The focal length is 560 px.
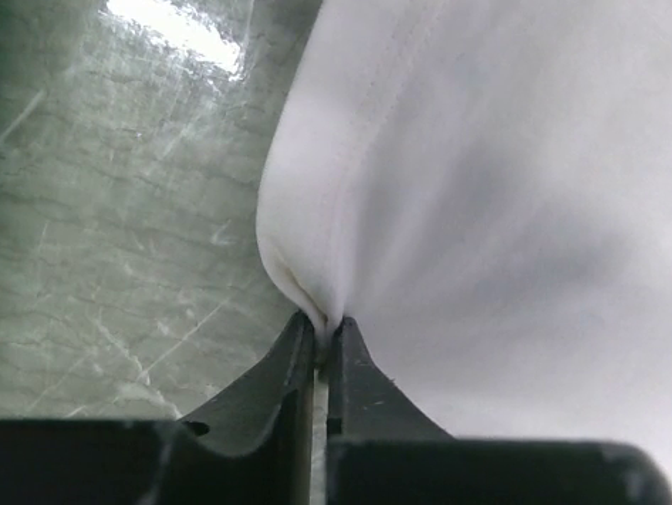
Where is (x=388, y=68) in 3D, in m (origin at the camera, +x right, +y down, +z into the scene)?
(0.011, -0.038, 0.115)

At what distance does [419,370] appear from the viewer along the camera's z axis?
160mm

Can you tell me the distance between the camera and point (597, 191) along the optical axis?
0.423ft

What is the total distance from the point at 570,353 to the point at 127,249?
0.124 m

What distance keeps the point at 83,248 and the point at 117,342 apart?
31 mm

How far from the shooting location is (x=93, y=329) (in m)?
0.155

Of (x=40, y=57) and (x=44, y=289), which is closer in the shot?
(x=40, y=57)

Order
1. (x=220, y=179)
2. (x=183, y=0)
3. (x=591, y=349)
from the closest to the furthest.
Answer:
(x=183, y=0)
(x=220, y=179)
(x=591, y=349)

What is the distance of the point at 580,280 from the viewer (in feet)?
0.470

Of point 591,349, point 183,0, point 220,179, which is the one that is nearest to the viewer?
point 183,0

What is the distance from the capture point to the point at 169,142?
12.5cm

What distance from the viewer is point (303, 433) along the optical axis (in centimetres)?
9.3

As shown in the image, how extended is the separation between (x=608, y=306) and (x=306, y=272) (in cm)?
8.2

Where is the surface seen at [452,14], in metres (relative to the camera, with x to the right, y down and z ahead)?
(0.023, -0.047, 0.109)

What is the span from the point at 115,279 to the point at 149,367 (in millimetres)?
31

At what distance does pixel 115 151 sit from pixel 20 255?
1.63 inches

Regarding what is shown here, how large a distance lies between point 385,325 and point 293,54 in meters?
0.074

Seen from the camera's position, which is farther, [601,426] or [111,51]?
[601,426]

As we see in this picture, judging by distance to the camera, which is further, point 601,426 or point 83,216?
point 601,426

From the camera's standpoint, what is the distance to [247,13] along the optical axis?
0.361 ft

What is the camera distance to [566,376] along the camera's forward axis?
0.162 metres

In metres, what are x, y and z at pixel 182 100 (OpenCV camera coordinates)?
(-0.033, -0.032, 0.120)

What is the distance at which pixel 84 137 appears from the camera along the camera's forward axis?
0.124 meters
